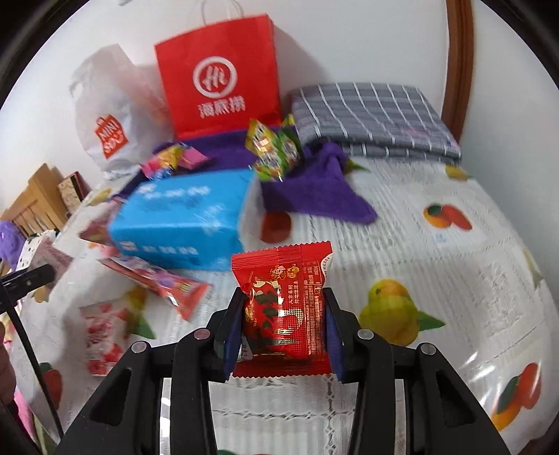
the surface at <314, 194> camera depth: 22.2 cm
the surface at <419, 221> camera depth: 21.5 cm
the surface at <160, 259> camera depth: 18.7 cm
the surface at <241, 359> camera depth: 9.2 cm
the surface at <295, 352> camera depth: 8.8 cm
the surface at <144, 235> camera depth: 16.8 cm
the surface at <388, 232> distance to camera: 20.9 cm
